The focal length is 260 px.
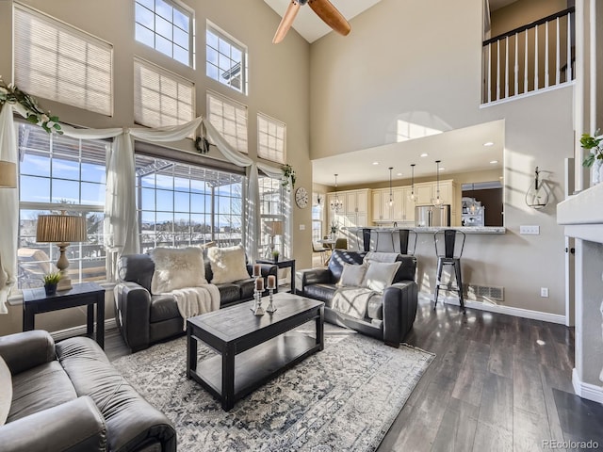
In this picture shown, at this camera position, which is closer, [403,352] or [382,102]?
[403,352]

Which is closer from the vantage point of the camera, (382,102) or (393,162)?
(382,102)

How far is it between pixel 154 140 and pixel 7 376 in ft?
9.57

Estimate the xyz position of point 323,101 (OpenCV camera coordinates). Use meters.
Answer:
(0.49, -2.75, 5.79)

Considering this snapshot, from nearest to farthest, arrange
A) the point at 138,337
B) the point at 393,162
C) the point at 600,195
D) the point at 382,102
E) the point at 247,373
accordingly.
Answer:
the point at 600,195 → the point at 247,373 → the point at 138,337 → the point at 382,102 → the point at 393,162

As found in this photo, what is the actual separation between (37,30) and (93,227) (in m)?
2.06

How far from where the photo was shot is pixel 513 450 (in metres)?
1.42

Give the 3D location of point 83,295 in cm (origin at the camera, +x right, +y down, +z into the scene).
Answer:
(-198, 63, 238)

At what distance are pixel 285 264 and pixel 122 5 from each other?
405cm

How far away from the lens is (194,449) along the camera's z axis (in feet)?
4.63

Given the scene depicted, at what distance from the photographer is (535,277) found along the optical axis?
3.46 m

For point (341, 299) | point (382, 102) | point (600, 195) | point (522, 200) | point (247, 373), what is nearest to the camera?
point (600, 195)

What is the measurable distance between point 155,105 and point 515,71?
5035 mm

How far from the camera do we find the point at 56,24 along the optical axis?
109 inches

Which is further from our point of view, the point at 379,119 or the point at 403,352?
the point at 379,119

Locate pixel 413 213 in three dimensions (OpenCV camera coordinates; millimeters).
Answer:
(3234, -368, 7605)

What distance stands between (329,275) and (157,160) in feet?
9.45

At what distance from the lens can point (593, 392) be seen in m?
1.79

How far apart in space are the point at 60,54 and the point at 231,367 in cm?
364

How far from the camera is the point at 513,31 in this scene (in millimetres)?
3766

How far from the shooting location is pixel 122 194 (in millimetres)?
3088

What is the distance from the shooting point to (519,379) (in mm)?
2066

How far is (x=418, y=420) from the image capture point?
64.4 inches
